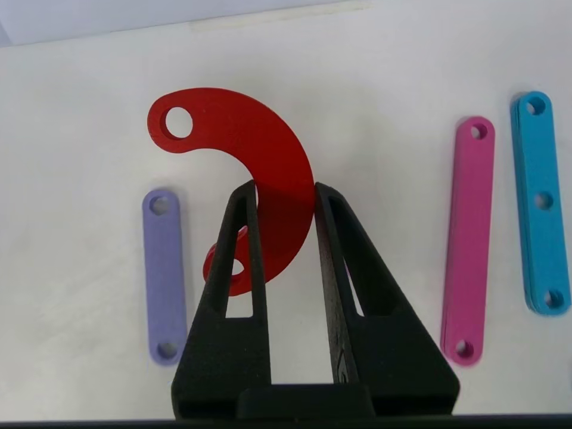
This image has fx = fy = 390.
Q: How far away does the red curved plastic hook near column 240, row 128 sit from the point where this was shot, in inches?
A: Somewhere near 4.9 in.
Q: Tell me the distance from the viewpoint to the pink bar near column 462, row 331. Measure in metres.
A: It's roughly 0.191 m from the lens.
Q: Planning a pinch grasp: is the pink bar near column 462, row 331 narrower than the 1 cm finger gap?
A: no
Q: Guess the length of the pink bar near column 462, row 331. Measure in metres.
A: That's around 0.130 m.
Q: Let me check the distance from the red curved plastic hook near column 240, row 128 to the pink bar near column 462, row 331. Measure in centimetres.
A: Somewhere around 15.3 cm.
